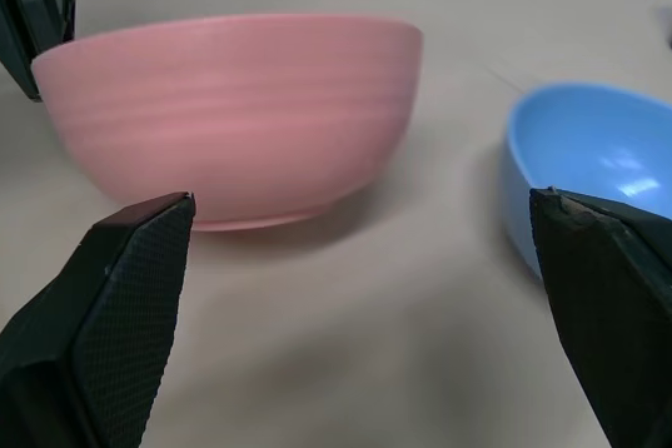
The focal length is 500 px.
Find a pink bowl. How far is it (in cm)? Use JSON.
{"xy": [269, 115], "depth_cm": 14.0}
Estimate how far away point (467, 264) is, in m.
0.22
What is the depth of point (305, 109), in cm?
14.4
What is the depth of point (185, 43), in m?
0.13
